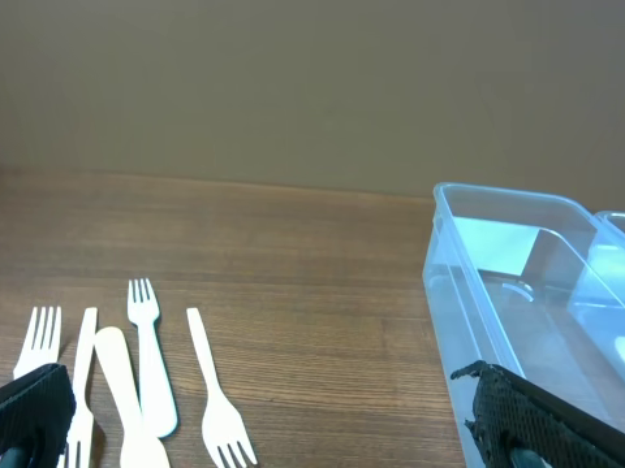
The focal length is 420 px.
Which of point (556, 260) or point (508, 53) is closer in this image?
point (556, 260)

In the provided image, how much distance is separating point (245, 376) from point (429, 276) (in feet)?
0.697

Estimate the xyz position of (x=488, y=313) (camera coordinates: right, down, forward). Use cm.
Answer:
(9.5, 4.3, 23.7)

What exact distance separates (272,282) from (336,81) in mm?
290

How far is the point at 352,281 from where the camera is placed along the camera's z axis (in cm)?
43.1

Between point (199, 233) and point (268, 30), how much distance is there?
26.5 centimetres

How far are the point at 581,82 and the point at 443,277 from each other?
1.234ft

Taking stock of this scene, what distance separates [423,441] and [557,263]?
0.245 m

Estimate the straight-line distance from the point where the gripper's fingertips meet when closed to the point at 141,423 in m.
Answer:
0.210

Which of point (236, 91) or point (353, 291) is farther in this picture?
point (236, 91)

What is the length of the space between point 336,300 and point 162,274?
0.560 ft

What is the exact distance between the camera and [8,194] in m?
0.513

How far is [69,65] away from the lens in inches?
20.82

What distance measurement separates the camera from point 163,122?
0.571m

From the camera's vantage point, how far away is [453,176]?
62.3 centimetres

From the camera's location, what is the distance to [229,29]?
0.515 metres

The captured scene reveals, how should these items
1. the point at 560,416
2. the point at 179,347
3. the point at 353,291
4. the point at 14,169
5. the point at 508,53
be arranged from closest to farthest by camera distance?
1. the point at 560,416
2. the point at 179,347
3. the point at 353,291
4. the point at 508,53
5. the point at 14,169

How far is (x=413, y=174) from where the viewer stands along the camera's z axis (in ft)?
2.033

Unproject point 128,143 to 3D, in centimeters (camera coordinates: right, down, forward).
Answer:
(-26.4, -13.0, 58.4)

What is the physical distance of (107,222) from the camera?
478 mm

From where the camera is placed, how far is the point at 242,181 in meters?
0.618

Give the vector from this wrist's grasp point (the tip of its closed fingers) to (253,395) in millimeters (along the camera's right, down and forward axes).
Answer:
(-33, 80, 200)

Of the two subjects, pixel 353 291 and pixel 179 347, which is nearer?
pixel 179 347

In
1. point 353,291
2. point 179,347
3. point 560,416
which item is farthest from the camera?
point 353,291

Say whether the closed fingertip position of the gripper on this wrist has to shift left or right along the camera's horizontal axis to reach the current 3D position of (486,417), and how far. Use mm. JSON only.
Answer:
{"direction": "right", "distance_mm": 47}

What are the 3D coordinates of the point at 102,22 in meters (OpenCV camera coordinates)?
(-0.264, -0.265, 0.505)

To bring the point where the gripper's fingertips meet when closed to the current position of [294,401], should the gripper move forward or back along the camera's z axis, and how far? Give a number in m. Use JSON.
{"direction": "forward", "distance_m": 0.201}
